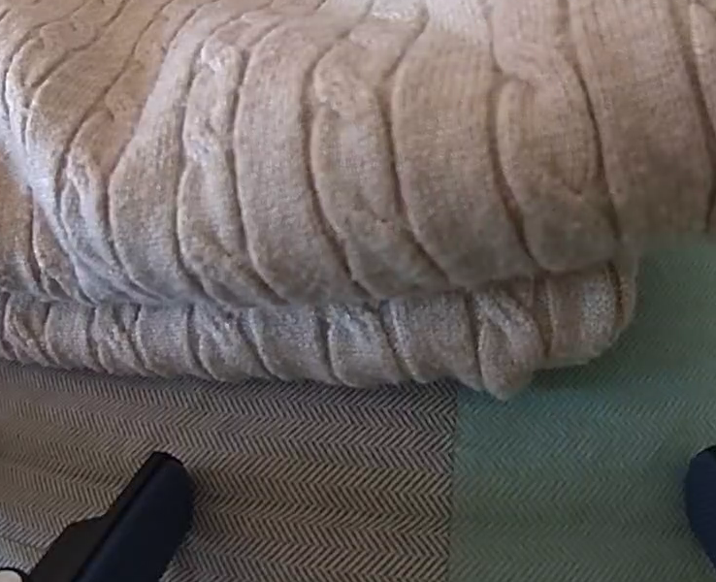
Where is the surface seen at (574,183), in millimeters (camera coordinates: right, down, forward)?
(30, -15, 79)

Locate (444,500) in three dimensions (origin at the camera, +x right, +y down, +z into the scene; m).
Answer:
(0.016, 0.040, 0.108)

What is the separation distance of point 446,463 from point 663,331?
2.36 inches

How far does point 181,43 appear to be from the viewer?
0.360 feet

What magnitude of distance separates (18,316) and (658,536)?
152 mm

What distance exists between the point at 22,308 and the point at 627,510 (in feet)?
0.473

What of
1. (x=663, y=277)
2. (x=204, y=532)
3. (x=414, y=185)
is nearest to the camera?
(x=414, y=185)

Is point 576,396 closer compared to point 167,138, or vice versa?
point 167,138

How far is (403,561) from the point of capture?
0.336 feet

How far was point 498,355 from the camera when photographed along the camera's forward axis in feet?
0.347

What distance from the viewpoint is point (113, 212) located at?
9.8 centimetres

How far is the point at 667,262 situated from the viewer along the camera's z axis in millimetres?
137

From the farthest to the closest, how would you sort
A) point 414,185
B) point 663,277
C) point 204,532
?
point 663,277
point 204,532
point 414,185

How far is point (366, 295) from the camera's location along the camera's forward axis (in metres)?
0.101

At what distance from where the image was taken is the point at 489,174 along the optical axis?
0.081m

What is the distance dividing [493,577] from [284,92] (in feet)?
0.299

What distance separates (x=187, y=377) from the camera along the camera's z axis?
0.131 metres

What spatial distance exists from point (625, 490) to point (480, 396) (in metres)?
0.036

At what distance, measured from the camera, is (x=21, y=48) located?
0.113 m

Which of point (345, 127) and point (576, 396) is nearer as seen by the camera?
point (345, 127)

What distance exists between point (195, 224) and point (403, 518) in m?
0.065

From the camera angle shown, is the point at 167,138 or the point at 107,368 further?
the point at 107,368

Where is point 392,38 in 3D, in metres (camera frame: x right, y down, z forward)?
(0.005, -0.042, 0.094)
